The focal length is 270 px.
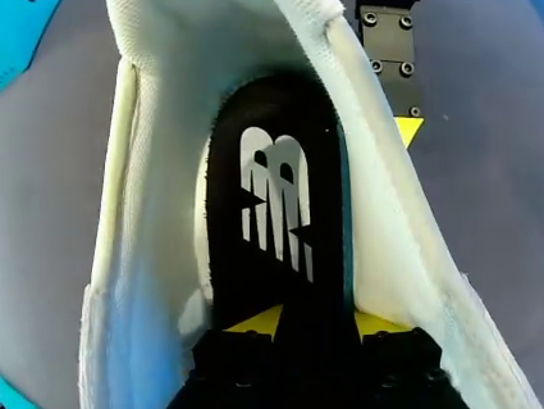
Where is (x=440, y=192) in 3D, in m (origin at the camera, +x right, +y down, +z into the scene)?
(0.092, -0.006, 0.128)

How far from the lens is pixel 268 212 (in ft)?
0.336

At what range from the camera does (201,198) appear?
105 millimetres

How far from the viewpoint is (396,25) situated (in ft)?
0.251

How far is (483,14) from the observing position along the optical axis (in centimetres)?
13.0

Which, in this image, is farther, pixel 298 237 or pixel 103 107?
pixel 103 107

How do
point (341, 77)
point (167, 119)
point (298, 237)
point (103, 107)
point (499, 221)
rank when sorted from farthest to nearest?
point (103, 107) > point (499, 221) > point (298, 237) > point (167, 119) > point (341, 77)

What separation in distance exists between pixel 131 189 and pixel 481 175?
172mm

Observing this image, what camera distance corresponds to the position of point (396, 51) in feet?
0.254

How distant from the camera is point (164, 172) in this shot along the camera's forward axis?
79 millimetres

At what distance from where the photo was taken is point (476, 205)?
12.4cm

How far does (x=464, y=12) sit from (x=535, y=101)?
92mm

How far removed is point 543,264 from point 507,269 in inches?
1.58

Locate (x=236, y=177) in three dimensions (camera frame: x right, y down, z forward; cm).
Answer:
(-1.4, -1.0, 10.4)

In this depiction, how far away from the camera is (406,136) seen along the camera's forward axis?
8.0 cm

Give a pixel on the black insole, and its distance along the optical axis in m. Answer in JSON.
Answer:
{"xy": [283, 198], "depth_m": 0.101}

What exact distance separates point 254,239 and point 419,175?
9.5 cm

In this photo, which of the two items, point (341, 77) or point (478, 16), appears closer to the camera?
point (341, 77)
